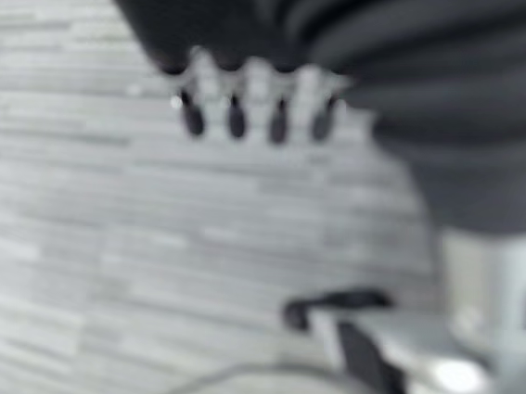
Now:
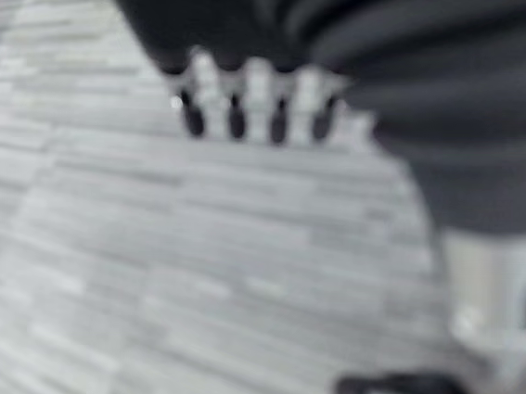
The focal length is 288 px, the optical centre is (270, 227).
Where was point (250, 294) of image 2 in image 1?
[205, 242]
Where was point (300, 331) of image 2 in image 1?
[253, 269]
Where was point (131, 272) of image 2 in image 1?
[86, 232]
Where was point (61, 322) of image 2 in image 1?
[20, 288]
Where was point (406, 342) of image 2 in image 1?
[342, 268]
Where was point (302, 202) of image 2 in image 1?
[248, 153]
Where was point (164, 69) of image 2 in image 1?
on the gripper
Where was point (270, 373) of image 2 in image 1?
[229, 308]
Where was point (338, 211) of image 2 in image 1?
[280, 160]
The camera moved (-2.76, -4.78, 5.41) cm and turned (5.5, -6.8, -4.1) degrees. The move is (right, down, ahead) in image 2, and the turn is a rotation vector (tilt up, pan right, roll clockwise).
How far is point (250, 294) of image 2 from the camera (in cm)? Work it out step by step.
In image 1: (205, 242)
Lens distortion: small
Corrected for the turn = (205, 242) rotated by (-5.5, 6.8, 4.1) degrees = (238, 266)
Shift in y = 266 - 294 = -28 px
Pixels from centre = 266 - 227 = 39 px
Depth = (focal length × move down - pixels from centre × move ahead) / shift = (288 × (-4.78) - 39 × 5.41) / (-28) = (-1376.64 - 210.99) / (-28) = -1587.63 / (-28) = 56.7 cm
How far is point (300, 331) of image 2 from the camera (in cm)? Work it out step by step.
In image 1: (253, 269)
Lens distortion: small
Corrected for the turn = (253, 269) rotated by (-5.5, 6.8, 4.1) degrees = (283, 298)
Shift in y = 298 - 331 = -33 px
Pixels from centre = 298 - 227 = 71 px
Depth = (focal length × move down - pixels from centre × move ahead) / shift = (288 × (-4.78) - 71 × 5.41) / (-33) = (-1376.64 - 384.11) / (-33) = -1760.75 / (-33) = 53.4 cm
